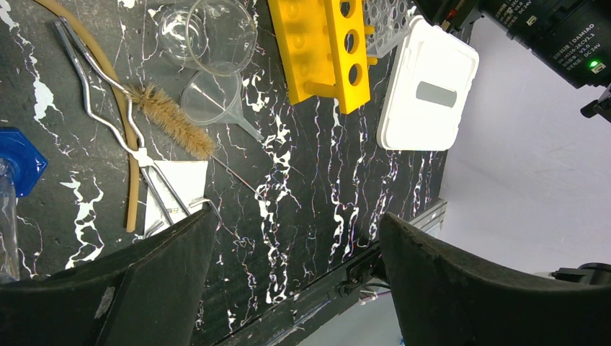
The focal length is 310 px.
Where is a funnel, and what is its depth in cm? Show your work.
Position in the image: (210, 101)
Opposite edges: (221, 122), (233, 74)
Span in the image = √((233 - 221)² + (122 - 74)²) = 49 px
True span ≈ 5.1 cm
Depth = focal length · true span / span in the image = 310 · 5.1 / 49 = 32.3 cm
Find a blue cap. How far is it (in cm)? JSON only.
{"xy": [19, 153], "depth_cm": 22.2}
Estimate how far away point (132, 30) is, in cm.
25.0
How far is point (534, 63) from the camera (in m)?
0.59
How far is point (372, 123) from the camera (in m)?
0.51
